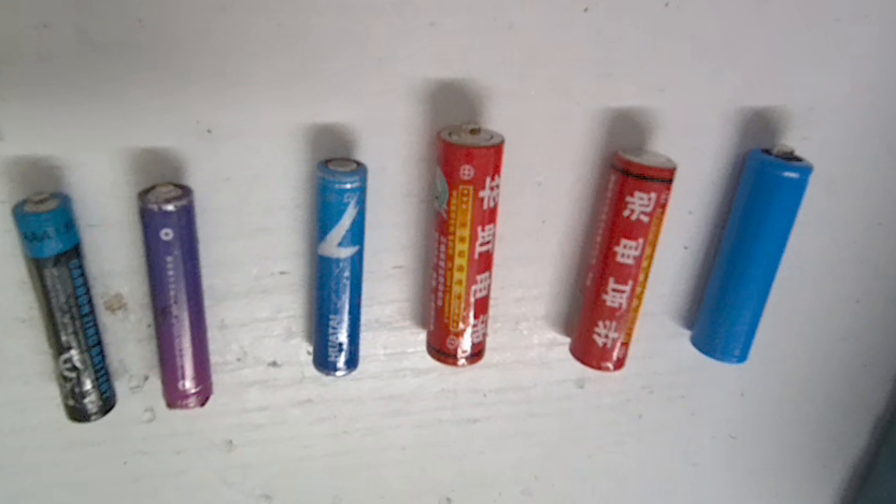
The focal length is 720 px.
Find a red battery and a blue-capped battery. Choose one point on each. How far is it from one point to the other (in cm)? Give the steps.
Red battery: pixel (638, 181), depth ≈ 15.2 cm
Blue-capped battery: pixel (774, 171), depth ≈ 16.1 cm
Difference in the image plane ≈ 3.4 cm
Depth difference = 16.1 - 15.2 = 0.9 cm
Total distance = sqrt(difference in the image plane^2 + depth difference^2) = sqrt(3.4^2 + 0.9^2) = 3.5 cm
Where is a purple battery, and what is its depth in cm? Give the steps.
Location: (165, 202)
Edge pixels: (164, 184), (187, 407)
Size in pixels = sqrt((187 - 164)^2 + (407 - 184)^2) = 224 px
Actual size ≈ 4.3 cm
Distance = focal length * actual size / size in pixels = 720 * 4.3 / 224 = 13.8 cm
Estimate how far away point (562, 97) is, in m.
0.153
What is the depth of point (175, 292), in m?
0.136
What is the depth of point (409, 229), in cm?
15.5
